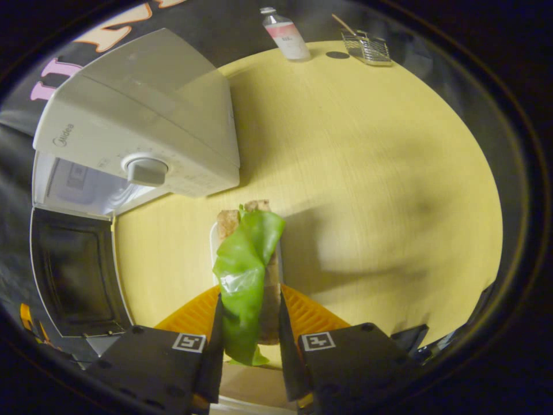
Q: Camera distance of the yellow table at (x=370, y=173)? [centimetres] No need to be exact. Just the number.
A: 21
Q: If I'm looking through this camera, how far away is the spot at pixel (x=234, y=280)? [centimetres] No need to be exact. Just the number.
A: 10
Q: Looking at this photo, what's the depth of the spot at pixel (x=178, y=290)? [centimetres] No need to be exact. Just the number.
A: 25
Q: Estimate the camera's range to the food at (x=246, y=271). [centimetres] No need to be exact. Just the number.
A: 10
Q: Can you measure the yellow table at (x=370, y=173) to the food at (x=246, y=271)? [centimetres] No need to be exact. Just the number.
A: 19
